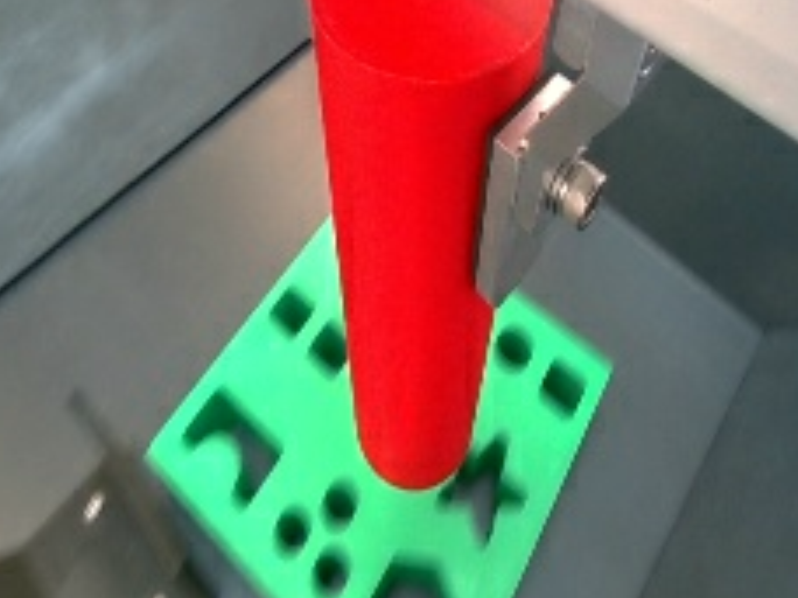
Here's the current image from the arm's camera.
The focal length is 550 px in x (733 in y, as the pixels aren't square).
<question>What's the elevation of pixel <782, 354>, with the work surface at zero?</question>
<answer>Approx. 1.8 cm</answer>
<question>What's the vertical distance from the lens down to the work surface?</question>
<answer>Approx. 39.3 cm</answer>
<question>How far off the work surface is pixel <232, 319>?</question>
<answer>Approx. 0.0 cm</answer>
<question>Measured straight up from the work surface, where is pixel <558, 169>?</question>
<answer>Approx. 31.1 cm</answer>
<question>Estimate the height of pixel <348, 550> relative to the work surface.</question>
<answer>Approx. 4.9 cm</answer>
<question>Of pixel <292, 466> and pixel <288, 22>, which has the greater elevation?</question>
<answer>Pixel <292, 466></answer>
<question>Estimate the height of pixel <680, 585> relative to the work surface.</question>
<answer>Approx. 2.0 cm</answer>
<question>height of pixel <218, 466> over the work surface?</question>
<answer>Approx. 4.9 cm</answer>
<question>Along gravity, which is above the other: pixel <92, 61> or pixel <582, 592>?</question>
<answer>Pixel <92, 61></answer>
